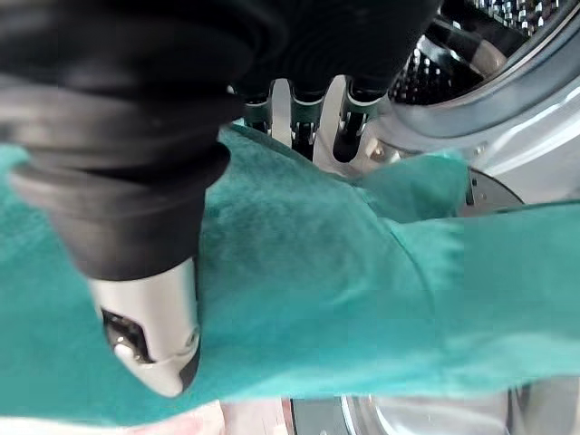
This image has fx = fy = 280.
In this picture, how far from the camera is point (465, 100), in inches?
Approximately 12.4 inches.

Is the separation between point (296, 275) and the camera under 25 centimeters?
Yes.

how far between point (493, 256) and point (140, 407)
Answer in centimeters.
Approximately 14.9 centimeters.

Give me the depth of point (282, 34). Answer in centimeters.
Approximately 6.1 centimeters.

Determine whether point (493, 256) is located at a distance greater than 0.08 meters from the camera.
Yes.

